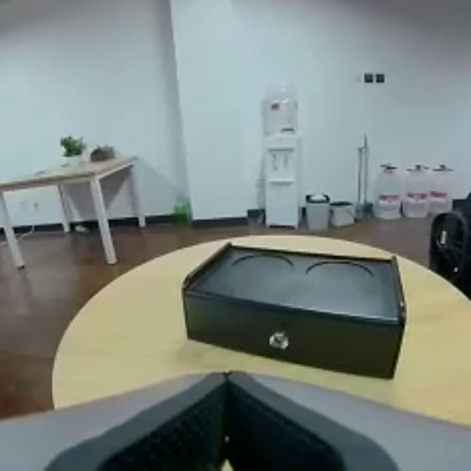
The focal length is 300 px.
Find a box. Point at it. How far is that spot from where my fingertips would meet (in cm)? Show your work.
Where the fingertips would meet: pixel (203, 371), depth: about 10.7 cm
Box: pixel (294, 306), depth: about 29.3 cm
Ahead = object depth - fingertip depth = 29.3 - 10.7 = 18.6 cm
Right of the fingertips: about 7.9 cm
Down from the fingertips: about 2.5 cm
Straight-line distance = sqrt(ahead^2 + right^2 + down^2) = sqrt(18.6^2 + 7.9^2 + 2.5^2) = 20.4 cm
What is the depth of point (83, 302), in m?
1.791
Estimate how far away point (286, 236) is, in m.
0.694
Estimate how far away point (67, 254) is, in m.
2.563
